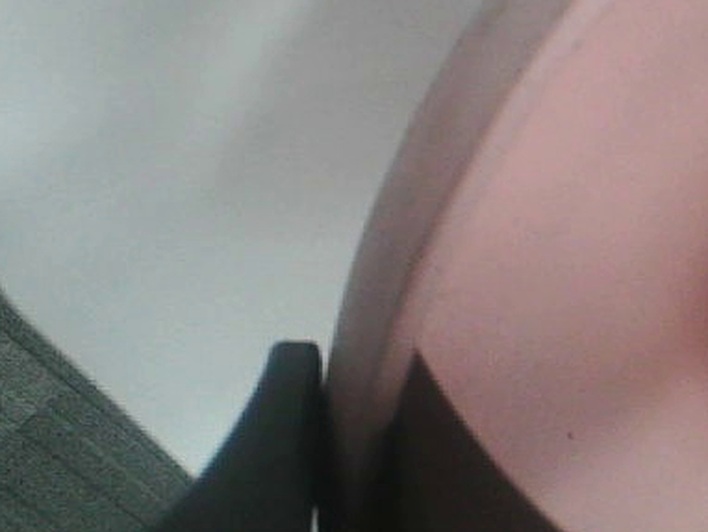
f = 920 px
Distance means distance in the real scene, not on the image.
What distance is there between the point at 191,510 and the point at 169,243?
roughly 12.5 centimetres
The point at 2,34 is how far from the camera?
roughly 16.8 centimetres
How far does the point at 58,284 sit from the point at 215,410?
roughly 5.3 centimetres
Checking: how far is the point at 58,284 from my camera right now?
roughly 19.6 centimetres
